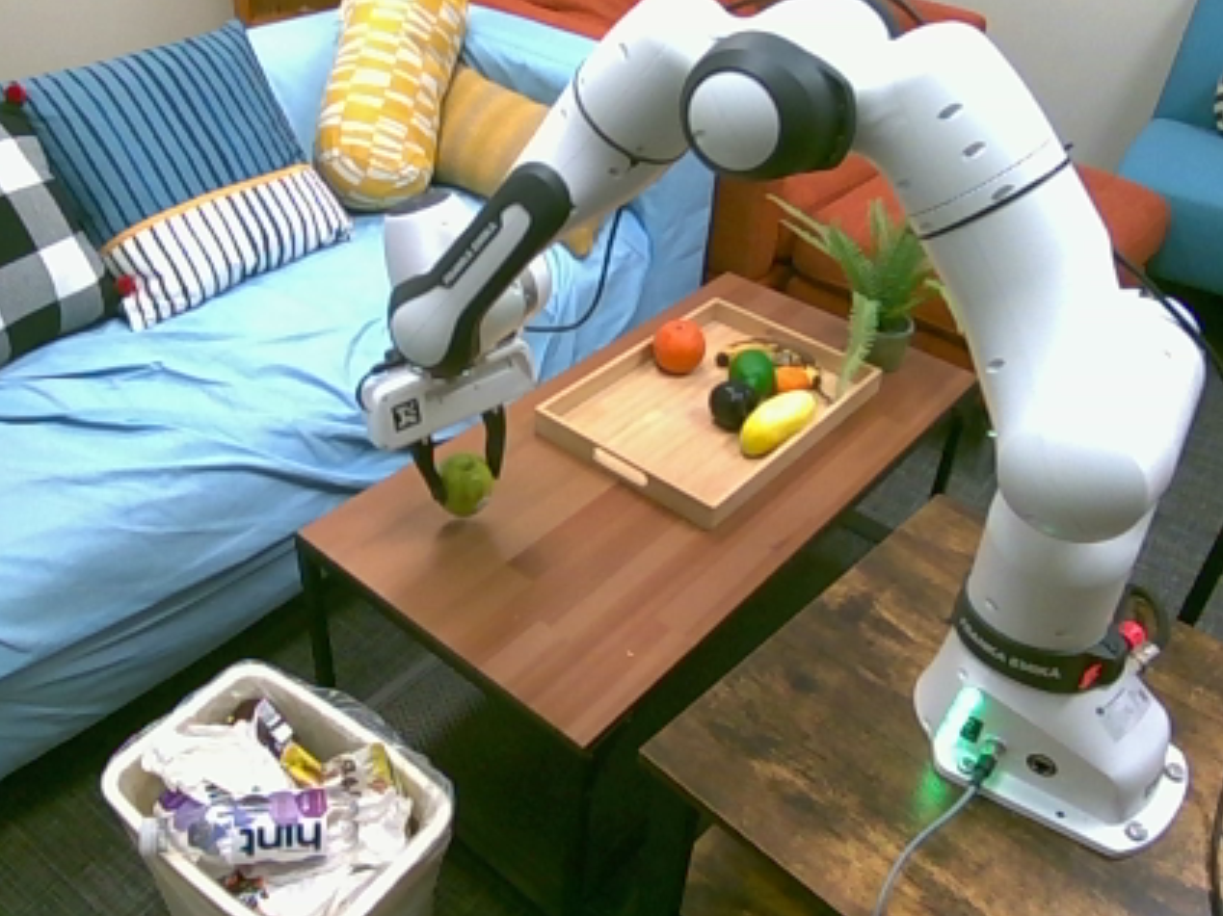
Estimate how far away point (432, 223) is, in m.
1.131
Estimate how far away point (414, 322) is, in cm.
105.2
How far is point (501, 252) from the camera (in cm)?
98.3
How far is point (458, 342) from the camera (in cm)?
104.4
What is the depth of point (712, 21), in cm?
87.4
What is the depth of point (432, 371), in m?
1.072
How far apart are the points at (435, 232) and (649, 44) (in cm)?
33.6
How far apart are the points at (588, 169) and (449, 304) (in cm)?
18.2
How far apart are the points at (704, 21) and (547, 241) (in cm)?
21.6
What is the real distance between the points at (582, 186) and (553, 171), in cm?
2.7
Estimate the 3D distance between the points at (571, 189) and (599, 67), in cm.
9.9
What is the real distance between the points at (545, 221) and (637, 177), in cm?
8.4
